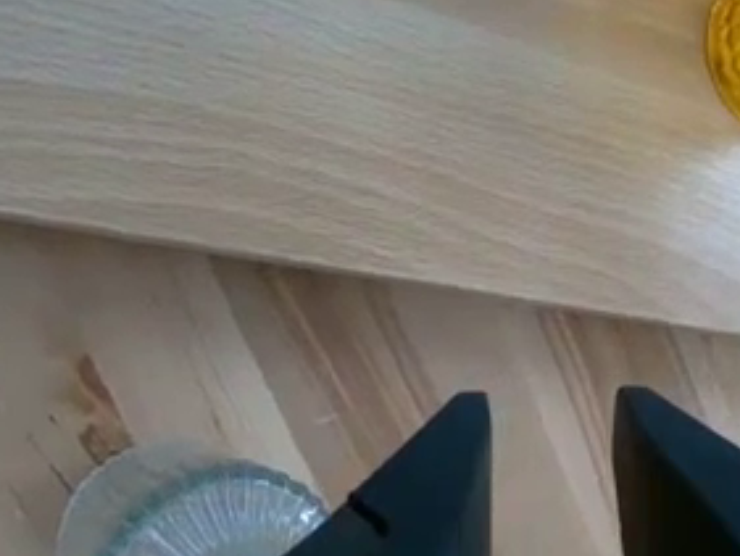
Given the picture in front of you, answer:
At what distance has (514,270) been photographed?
27.5cm

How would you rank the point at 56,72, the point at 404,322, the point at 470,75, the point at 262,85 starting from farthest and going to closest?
the point at 404,322 > the point at 470,75 > the point at 262,85 > the point at 56,72

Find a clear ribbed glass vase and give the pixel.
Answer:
(183,530)

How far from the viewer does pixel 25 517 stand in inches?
10.17

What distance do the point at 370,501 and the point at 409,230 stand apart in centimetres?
19.2

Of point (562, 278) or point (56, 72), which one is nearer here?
point (56, 72)

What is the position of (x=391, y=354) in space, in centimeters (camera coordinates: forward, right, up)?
(30.6, 0.9, -2.7)

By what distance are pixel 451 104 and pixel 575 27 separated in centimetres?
6.0

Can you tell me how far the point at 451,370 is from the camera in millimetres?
314

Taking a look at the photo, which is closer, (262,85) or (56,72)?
(56,72)

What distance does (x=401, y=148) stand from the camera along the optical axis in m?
0.264

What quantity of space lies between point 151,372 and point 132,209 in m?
0.063

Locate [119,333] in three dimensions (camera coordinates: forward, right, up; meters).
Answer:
(0.272, -0.075, -0.017)

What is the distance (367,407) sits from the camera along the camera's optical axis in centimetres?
30.0

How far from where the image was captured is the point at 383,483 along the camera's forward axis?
0.256 ft

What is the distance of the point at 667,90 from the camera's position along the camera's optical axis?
0.307m

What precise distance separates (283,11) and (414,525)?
211mm

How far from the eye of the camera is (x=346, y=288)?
30.2 cm
